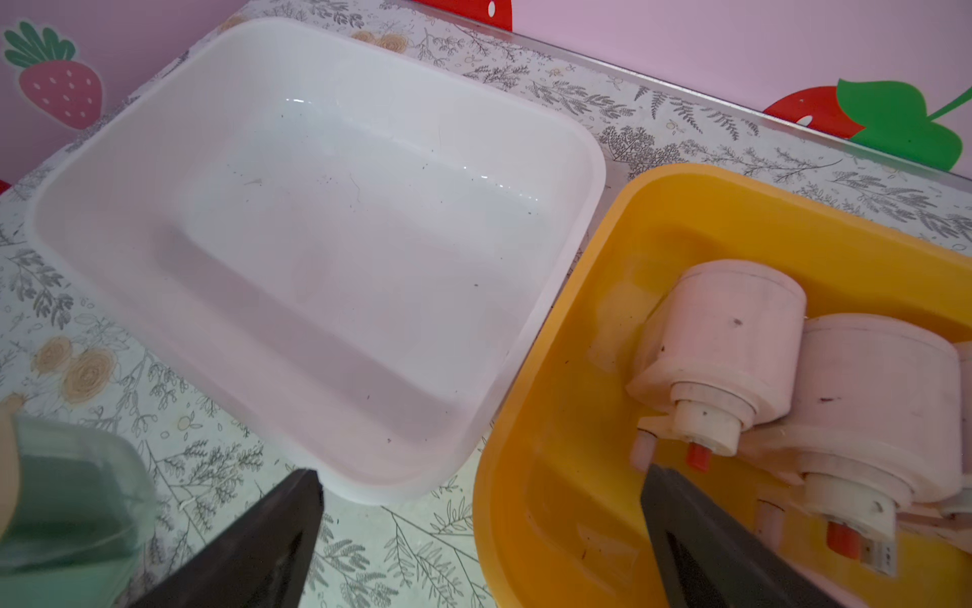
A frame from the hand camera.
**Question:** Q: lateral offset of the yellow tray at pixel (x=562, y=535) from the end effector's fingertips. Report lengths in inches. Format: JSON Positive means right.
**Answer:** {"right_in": 1.8}

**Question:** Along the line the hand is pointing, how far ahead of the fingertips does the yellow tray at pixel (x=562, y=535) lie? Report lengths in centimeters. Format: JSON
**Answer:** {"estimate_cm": 5.8}

